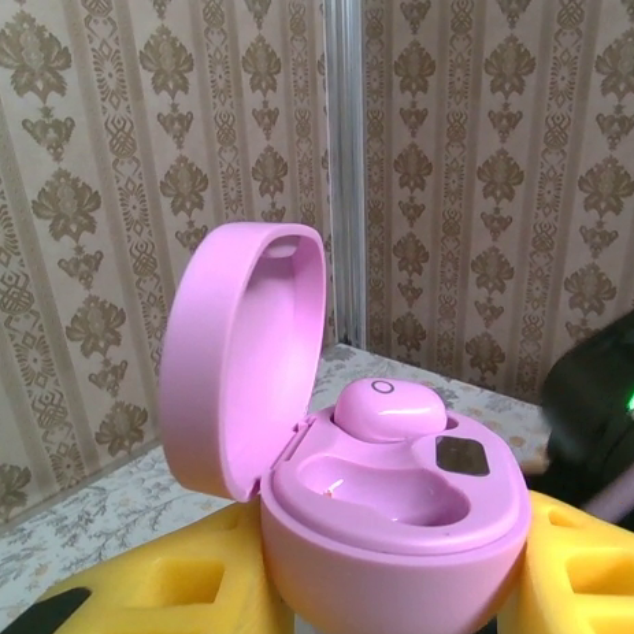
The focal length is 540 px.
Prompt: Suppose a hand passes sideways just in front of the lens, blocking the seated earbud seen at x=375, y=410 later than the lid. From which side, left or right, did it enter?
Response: left

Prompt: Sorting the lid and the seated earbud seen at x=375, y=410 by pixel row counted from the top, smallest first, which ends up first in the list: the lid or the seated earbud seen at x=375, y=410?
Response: the lid

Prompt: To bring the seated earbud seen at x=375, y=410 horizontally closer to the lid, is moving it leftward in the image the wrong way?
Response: no

